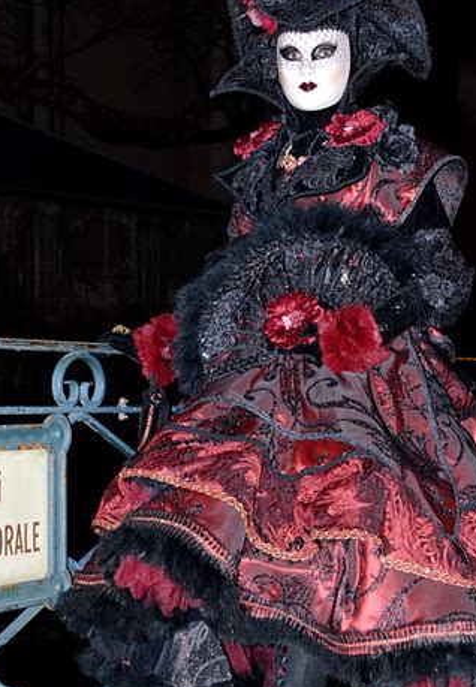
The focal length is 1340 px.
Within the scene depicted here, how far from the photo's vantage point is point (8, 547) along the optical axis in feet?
10.4

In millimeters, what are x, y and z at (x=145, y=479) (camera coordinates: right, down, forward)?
(-213, 315, 3112)

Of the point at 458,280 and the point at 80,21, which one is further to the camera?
the point at 80,21

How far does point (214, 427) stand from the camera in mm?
3085

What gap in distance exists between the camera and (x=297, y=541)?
2917 millimetres

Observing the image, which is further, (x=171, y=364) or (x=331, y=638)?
(x=171, y=364)

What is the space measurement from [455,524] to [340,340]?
0.50m

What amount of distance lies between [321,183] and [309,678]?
122 centimetres

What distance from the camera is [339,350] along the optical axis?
3.06m

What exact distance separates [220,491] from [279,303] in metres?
0.48

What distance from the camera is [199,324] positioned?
3360 mm

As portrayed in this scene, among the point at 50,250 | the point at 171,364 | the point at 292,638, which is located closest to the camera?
the point at 292,638

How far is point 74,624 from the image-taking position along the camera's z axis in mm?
3178

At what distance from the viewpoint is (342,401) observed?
10.1 feet

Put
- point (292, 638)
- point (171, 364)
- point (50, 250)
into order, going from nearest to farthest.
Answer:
point (292, 638) < point (171, 364) < point (50, 250)

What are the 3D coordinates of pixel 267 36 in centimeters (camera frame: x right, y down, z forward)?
(8, -86, 373)

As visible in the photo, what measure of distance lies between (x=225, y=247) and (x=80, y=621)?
1.00 m

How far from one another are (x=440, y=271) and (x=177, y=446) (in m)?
0.79

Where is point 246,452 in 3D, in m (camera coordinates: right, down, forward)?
(0.02, 0.25, 3.03)

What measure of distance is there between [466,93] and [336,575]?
75.8 feet

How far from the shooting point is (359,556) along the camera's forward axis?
9.80 feet

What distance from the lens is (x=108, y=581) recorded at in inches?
121

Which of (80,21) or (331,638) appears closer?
(331,638)
